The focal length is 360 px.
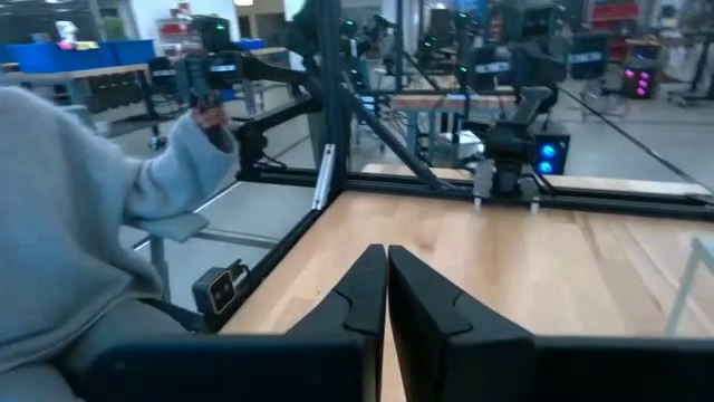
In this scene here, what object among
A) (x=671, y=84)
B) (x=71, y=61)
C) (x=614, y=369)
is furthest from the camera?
(x=671, y=84)

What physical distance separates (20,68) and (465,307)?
3.615m

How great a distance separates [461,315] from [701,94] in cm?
616.3

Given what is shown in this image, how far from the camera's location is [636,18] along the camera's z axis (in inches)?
177.52

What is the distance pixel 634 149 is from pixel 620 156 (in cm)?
32.2

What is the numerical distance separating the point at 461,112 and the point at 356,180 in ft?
3.966

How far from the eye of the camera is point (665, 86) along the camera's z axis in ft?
15.176

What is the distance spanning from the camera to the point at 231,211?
2.626 m

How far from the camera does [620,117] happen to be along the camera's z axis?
433.7cm

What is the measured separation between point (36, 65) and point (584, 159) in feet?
14.486

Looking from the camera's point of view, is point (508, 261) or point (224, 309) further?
point (508, 261)

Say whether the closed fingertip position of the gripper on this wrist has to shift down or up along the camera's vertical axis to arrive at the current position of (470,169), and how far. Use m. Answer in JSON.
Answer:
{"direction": "up", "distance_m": 0.093}

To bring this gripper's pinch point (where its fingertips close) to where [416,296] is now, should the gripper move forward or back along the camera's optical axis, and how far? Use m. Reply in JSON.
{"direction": "back", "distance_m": 0.034}

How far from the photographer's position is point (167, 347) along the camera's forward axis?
0.034 m

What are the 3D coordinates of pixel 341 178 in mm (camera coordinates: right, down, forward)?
(-31, -48, 830)

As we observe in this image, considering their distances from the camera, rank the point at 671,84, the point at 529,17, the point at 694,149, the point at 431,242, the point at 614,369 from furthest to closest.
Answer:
the point at 671,84
the point at 694,149
the point at 431,242
the point at 529,17
the point at 614,369

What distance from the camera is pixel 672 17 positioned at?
435.5 cm

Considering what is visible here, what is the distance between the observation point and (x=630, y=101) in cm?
501.4

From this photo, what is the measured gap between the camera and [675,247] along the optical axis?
0.565 metres

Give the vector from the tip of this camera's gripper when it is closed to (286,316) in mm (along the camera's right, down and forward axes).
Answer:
(-100, 133, 357)

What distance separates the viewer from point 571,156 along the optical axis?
3279 millimetres

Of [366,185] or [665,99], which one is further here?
[665,99]

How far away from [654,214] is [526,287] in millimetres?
359

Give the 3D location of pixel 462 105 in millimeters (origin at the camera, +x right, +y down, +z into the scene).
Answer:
(542, -474, 1830)

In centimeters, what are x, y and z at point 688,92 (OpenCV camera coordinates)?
(413.6, -132.4, 444.9)

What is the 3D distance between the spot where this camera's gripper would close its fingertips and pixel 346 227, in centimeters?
57.2
